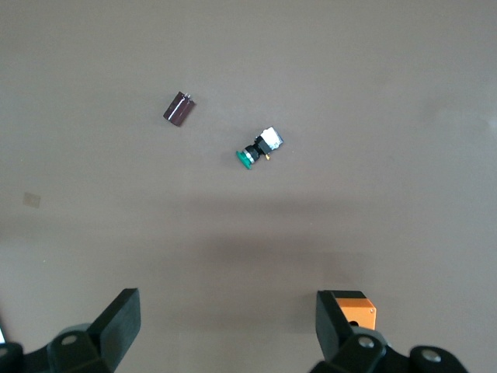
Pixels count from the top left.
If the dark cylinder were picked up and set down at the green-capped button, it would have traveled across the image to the right.
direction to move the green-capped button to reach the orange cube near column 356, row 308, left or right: right
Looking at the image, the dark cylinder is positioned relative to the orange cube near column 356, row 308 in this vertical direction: up.
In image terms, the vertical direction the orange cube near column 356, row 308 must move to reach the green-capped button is up.
